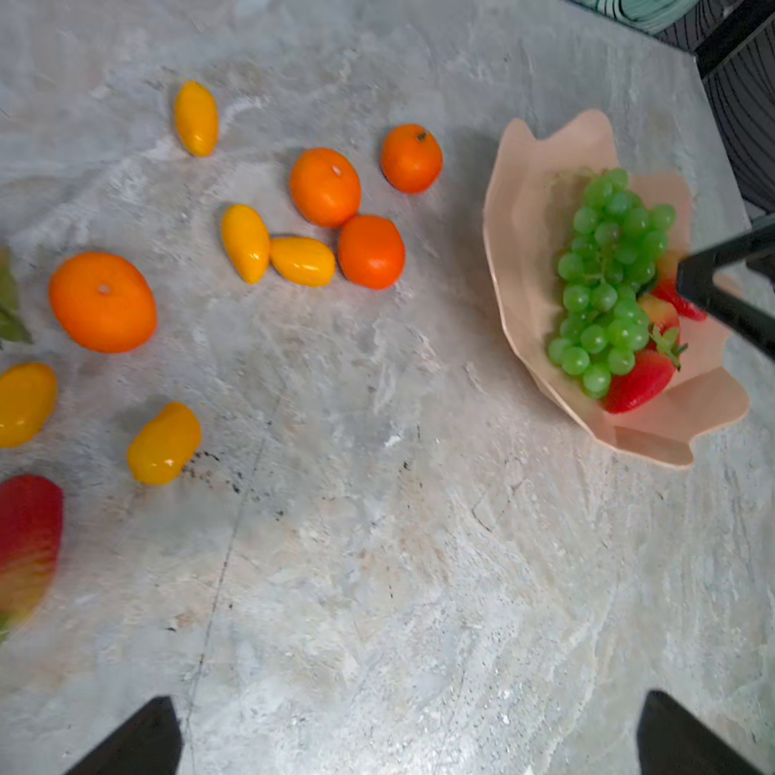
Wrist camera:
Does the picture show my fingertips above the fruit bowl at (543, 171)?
No.
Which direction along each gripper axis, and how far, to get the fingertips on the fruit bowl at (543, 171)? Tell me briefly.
I'd say 9.7 centimetres right, 9.3 centimetres up and 33.5 centimetres forward.
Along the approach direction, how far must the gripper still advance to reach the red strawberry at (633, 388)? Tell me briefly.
Still 24.9 centimetres.
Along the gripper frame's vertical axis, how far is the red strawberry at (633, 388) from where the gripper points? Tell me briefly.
Go 3.3 centimetres down.
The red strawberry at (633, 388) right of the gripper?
Yes.
